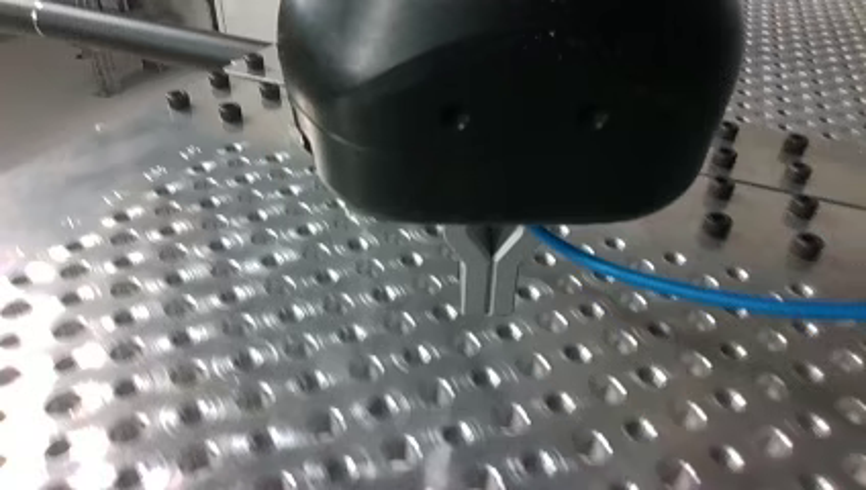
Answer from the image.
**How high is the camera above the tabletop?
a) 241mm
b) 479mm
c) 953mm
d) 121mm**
d) 121mm

